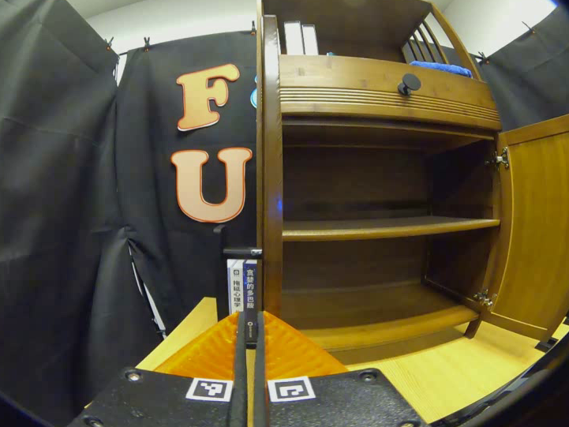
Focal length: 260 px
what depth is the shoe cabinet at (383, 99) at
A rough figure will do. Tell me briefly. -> The camera is 40cm from the shoe cabinet at (383, 99).
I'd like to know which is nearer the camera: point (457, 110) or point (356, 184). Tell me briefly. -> Point (457, 110) sits closer.
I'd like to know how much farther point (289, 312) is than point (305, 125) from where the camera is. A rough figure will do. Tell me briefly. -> Point (289, 312) is farther by 27cm.
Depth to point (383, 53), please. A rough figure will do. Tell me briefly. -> Estimated at 76cm.
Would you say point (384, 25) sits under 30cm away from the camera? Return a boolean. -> false
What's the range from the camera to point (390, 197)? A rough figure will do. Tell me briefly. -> Around 75cm.
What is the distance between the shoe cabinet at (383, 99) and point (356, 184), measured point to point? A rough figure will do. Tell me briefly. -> The distance is about 37cm.
